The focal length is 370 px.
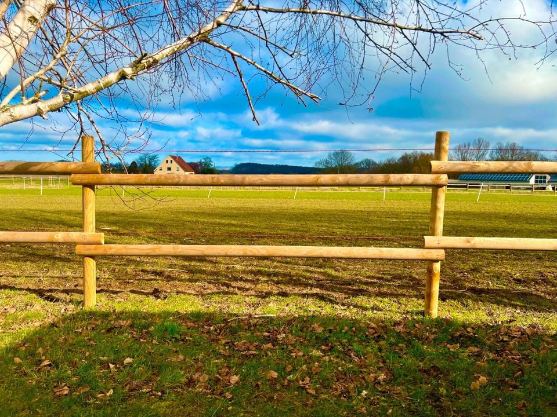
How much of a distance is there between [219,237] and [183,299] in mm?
4373

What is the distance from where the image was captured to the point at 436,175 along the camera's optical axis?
3.67 meters

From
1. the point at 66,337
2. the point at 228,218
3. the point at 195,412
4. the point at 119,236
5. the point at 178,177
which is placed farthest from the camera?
the point at 228,218

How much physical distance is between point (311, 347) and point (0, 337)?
9.03ft

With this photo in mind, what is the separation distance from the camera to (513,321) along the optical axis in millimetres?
3785

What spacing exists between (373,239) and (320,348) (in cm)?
568

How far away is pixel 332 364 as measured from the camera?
289 centimetres

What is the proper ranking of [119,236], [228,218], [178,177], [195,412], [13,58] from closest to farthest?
[195,412], [13,58], [178,177], [119,236], [228,218]

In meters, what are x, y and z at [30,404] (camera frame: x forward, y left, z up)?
(2.37, 1.60, -1.27)

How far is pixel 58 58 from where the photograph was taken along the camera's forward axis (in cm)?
293

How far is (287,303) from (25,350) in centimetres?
251

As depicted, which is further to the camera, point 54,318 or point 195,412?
point 54,318

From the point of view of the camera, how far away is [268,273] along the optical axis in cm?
574

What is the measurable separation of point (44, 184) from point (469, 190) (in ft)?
162

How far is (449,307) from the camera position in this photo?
4254mm

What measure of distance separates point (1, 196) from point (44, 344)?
2895 centimetres

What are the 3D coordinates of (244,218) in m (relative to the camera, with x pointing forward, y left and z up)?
(13.12, 1.21, -0.36)

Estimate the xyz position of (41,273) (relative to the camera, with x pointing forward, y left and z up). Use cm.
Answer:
(554, 358, -99)

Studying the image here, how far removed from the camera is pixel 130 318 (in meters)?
3.73

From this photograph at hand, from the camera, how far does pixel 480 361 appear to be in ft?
9.72

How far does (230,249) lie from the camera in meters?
3.74

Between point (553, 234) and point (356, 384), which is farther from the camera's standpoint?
point (553, 234)

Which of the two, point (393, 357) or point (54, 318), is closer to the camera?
point (393, 357)
